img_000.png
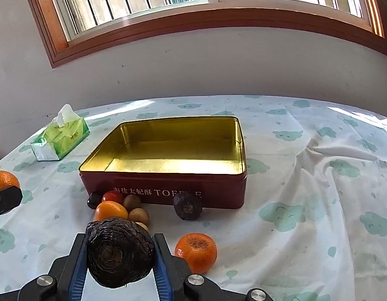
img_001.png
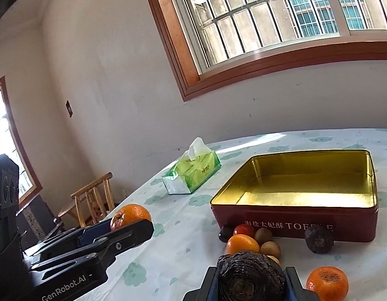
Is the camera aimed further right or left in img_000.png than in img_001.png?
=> Right
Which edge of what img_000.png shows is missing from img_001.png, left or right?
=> Right
